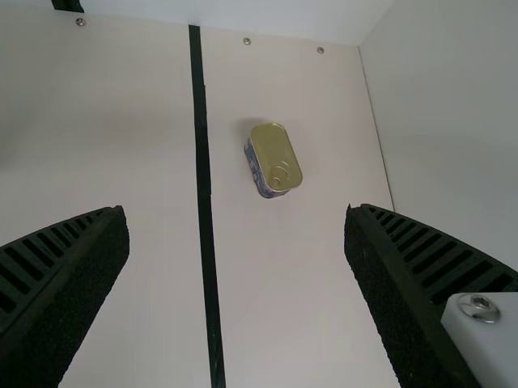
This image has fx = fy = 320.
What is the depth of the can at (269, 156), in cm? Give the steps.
Real size ≈ 10.4 cm
Edge pixels: (258, 125), (284, 194)
Size in the image = √((284 − 258)² + (194 − 125)²) = 74 px
Depth = focal length × real size ÷ size in the image = 320 × 10.4 ÷ 74 = 45.0 cm
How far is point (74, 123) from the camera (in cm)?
42.5
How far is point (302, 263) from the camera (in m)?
0.46
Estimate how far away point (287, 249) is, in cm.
45.5
